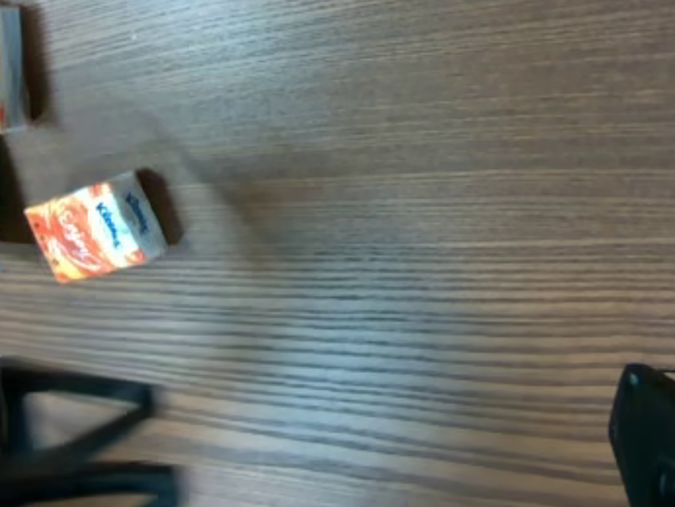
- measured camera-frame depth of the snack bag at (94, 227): 35.8 centimetres
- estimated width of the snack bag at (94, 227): 4.9 centimetres
